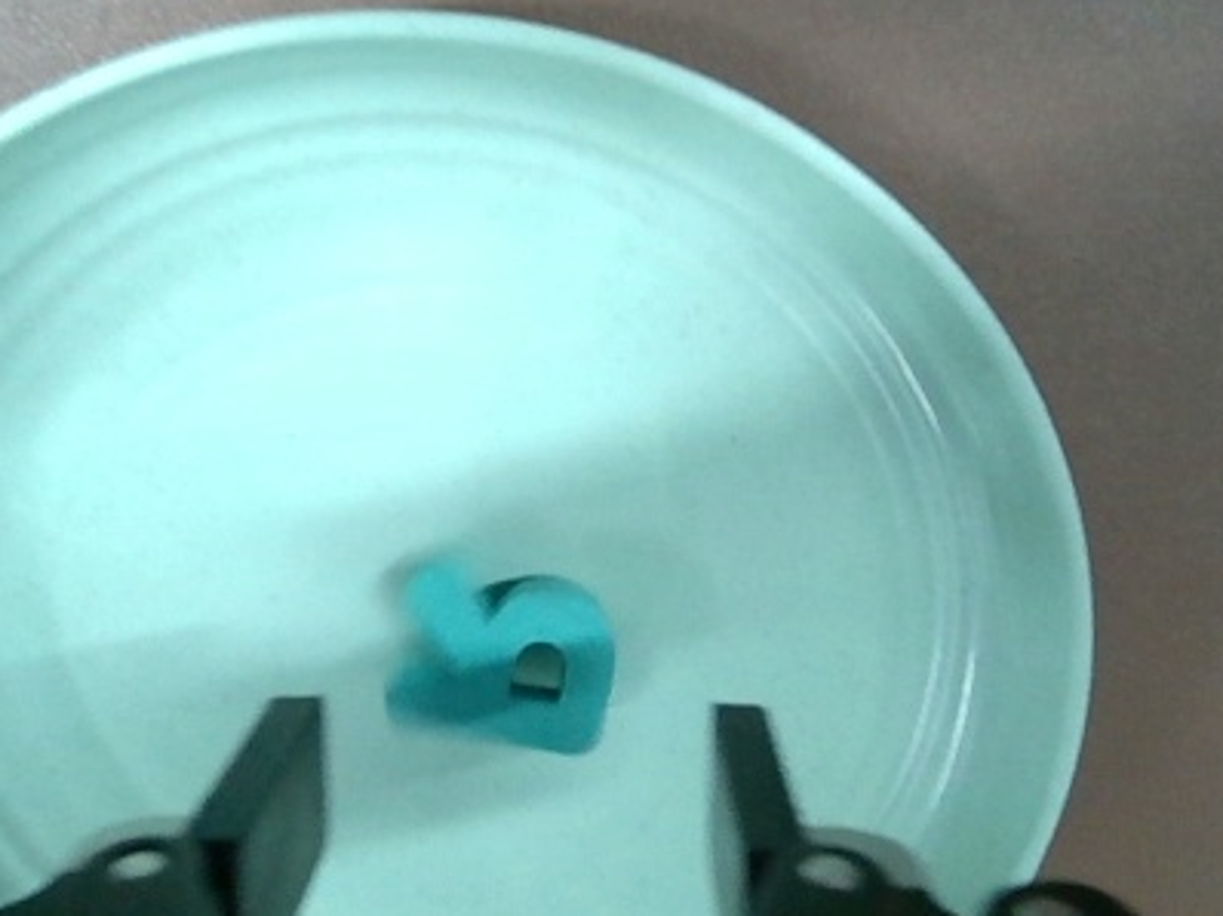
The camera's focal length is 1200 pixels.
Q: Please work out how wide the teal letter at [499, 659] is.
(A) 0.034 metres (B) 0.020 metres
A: (A)
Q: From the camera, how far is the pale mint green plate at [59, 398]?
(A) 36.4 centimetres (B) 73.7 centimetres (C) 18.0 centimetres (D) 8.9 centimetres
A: (C)
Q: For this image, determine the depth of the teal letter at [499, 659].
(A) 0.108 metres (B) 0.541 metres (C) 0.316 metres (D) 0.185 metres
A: (D)
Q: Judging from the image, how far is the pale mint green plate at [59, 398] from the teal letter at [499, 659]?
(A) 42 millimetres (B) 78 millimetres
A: (B)
